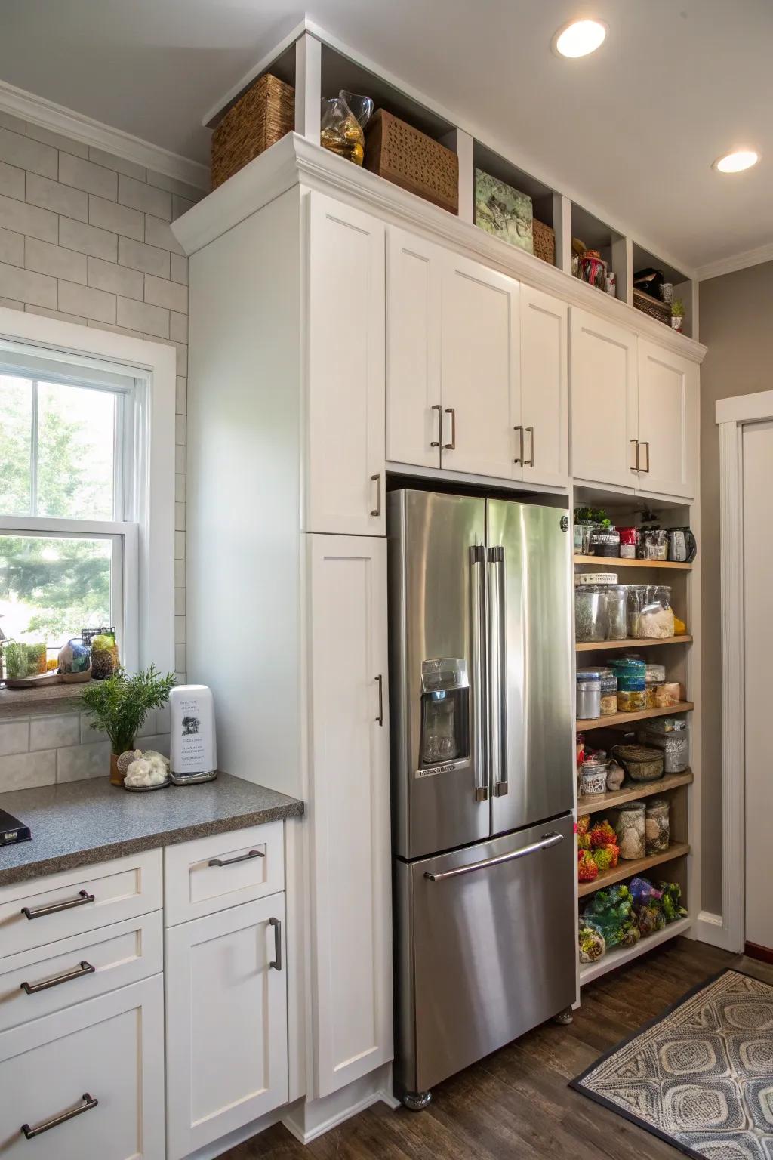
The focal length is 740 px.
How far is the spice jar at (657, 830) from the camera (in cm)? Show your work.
Opposite edges: (657, 798), (657, 854)
Physical size ≈ 24.3 cm
Apparent size = 854 - 798 = 56 px
Depth = focal length * physical size / apparent size = 740 * 24.3 / 56 = 321.1 cm
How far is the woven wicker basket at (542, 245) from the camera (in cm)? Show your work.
Opposite edges: (534, 218), (554, 265)
Physical size ≈ 18.0 cm
Apparent size = sqrt((554 - 534)^2 + (265 - 218)^2) = 51 px
Depth = focal length * physical size / apparent size = 740 * 18.0 / 51 = 261.2 cm
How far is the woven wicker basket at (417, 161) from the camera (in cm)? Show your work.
Opposite edges: (365, 133), (458, 187)
Physical size ≈ 30.8 cm
Apparent size = sqrt((458 - 365)^2 + (187 - 133)^2) = 108 px
Depth = focal length * physical size / apparent size = 740 * 30.8 / 108 = 211.0 cm
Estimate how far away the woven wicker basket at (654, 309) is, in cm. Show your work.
Opposite edges: (633, 296), (671, 317)
Physical size ≈ 18.3 cm
Apparent size = sqrt((671 - 633)^2 + (317 - 296)^2) = 43 px
Depth = focal length * physical size / apparent size = 740 * 18.3 / 43 = 314.9 cm
